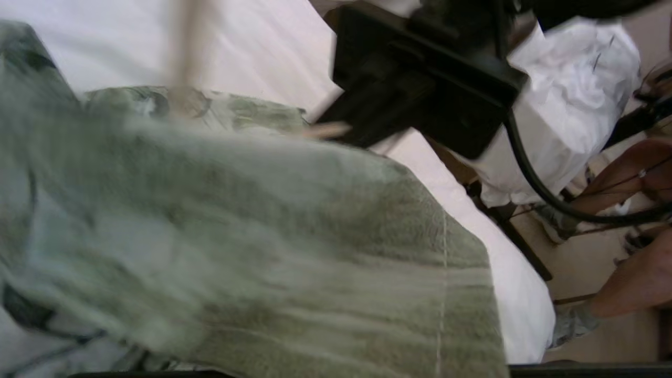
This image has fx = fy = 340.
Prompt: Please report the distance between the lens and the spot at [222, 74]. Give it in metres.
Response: 0.372m

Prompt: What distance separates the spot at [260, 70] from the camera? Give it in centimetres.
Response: 39.6cm

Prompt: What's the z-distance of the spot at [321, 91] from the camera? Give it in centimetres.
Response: 42.7cm

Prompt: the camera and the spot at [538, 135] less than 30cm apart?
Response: No

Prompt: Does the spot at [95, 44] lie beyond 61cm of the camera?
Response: No

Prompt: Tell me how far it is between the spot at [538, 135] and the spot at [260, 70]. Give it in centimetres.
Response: 66.8cm

